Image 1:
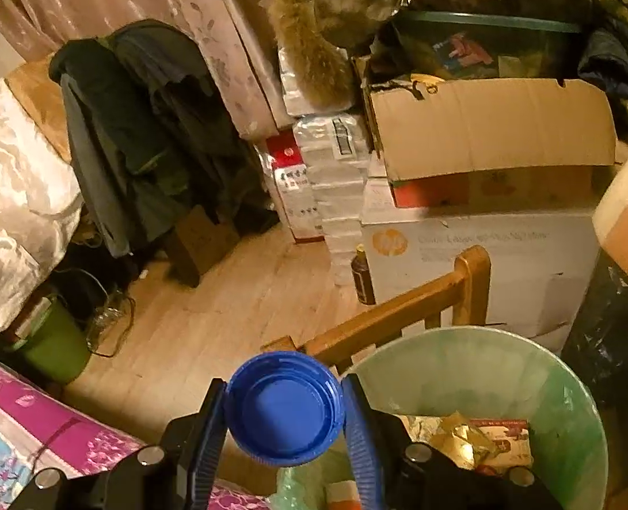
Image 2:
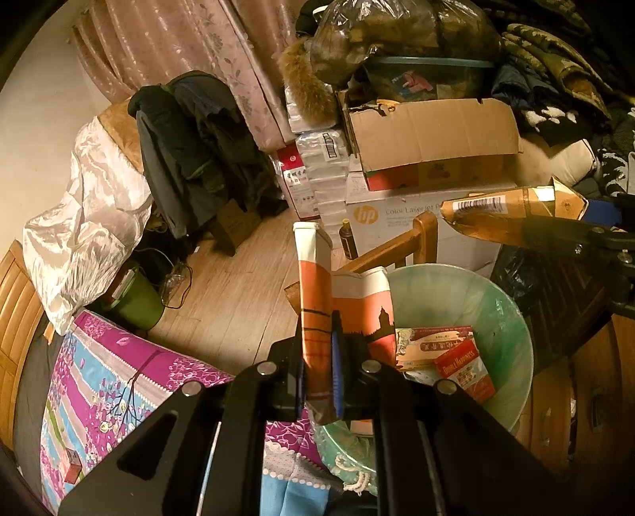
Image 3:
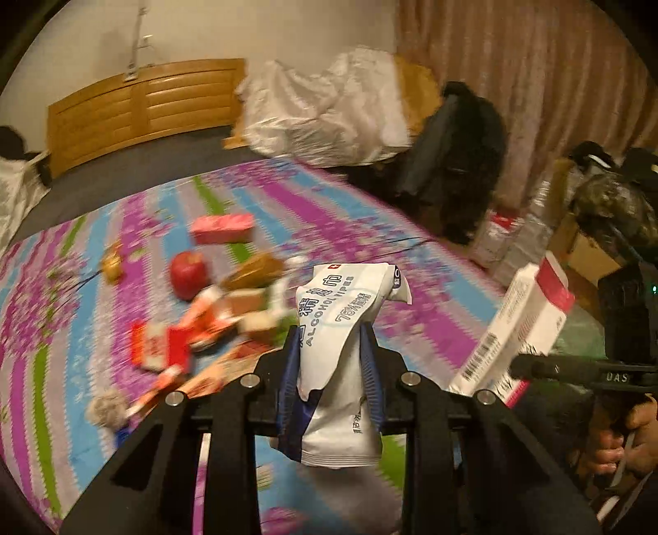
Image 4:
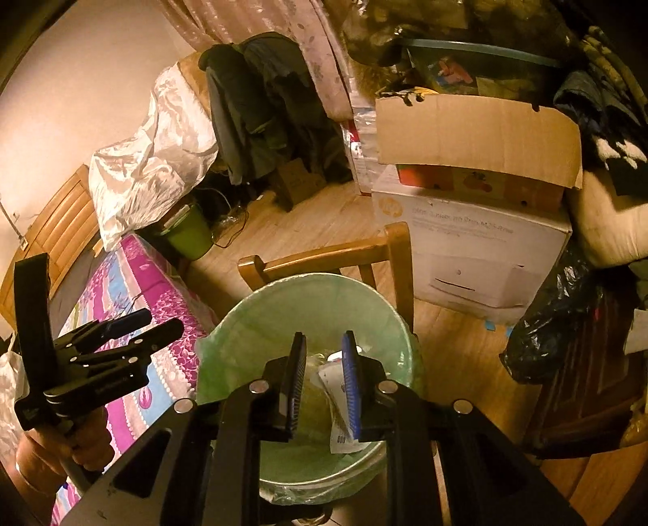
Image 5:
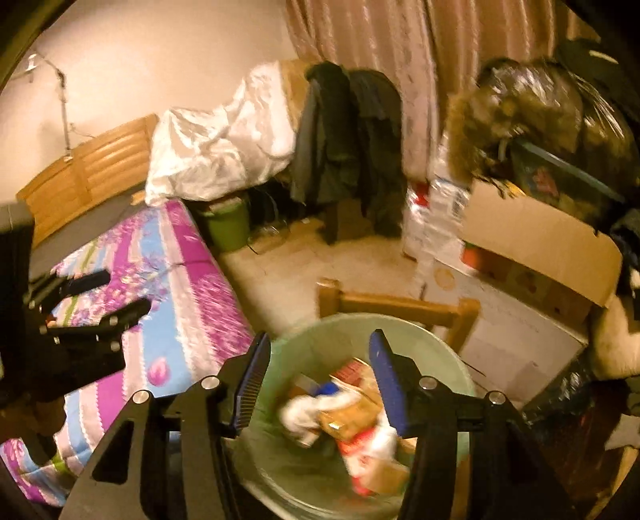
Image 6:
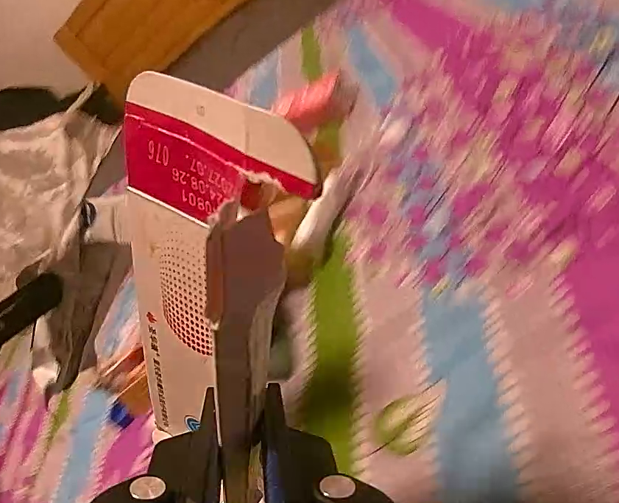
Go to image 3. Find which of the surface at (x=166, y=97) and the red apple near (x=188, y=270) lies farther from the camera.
The surface at (x=166, y=97).
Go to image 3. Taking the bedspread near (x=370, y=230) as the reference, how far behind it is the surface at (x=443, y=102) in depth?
Approximately 441 mm.
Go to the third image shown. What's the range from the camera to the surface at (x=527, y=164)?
Approximately 1008 mm.
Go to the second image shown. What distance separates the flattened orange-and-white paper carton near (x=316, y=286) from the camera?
Approximately 98 mm.
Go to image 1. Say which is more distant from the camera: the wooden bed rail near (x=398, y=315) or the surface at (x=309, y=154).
The surface at (x=309, y=154).
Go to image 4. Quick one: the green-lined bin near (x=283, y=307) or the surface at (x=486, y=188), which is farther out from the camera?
The surface at (x=486, y=188).
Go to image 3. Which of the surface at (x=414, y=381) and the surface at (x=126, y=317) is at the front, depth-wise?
The surface at (x=414, y=381).
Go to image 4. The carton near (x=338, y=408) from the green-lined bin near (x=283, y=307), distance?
Approximately 163 mm.
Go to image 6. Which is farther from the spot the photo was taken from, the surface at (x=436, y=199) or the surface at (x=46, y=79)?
The surface at (x=46, y=79).
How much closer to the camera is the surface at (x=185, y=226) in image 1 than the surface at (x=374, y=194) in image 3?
374 mm.
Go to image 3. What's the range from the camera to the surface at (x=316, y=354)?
Approximately 107 mm.
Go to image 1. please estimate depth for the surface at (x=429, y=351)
Approximately 297 mm.
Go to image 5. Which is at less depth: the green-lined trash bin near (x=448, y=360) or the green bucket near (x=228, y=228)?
The green-lined trash bin.
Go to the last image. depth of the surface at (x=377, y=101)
Approximately 516 mm.
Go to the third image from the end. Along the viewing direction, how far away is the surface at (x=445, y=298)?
Approximately 744 mm.
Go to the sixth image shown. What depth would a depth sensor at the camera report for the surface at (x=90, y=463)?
Approximately 419 mm.
